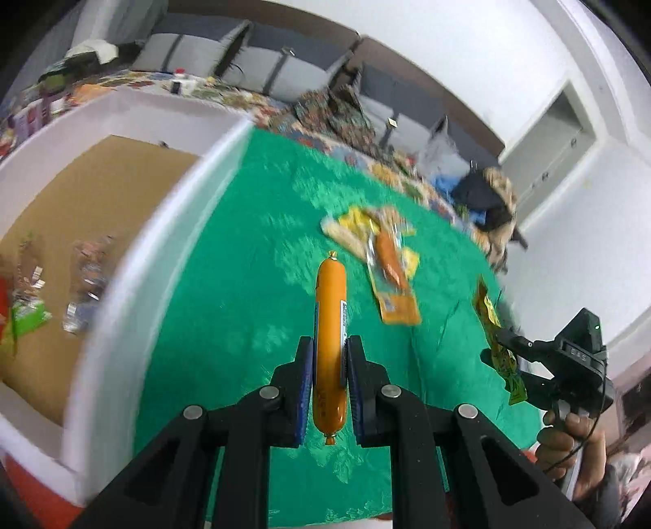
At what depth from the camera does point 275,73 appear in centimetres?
91.2

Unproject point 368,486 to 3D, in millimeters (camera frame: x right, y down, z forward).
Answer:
(41, 216, 197)

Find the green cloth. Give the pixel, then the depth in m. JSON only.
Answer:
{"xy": [252, 227], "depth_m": 0.335}

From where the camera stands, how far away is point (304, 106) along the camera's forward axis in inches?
37.45

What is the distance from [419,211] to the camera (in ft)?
2.269

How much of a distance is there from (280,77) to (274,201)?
1.040 metres

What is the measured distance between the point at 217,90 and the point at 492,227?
1.652 meters

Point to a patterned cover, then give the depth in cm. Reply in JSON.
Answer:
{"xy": [337, 109], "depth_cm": 106.7}

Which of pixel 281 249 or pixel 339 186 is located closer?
pixel 281 249

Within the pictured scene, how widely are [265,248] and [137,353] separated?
21.1 cm

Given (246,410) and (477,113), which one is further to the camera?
(477,113)

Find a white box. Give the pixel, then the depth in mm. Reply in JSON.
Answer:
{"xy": [134, 260], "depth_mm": 131}

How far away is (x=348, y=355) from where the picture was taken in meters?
0.106

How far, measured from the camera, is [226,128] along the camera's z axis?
1.119 ft

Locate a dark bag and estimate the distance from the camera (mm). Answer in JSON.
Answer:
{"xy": [483, 200], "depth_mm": 1257}

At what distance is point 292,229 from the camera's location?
37.0 centimetres

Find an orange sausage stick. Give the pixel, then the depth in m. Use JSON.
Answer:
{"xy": [330, 293], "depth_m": 0.125}

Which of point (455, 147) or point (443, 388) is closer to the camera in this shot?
point (443, 388)

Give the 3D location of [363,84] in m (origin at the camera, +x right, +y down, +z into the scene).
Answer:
(0.188, -1.048, 1.033)

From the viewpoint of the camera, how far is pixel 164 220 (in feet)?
0.531

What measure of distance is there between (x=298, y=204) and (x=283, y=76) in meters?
1.033

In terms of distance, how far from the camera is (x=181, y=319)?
0.217 metres
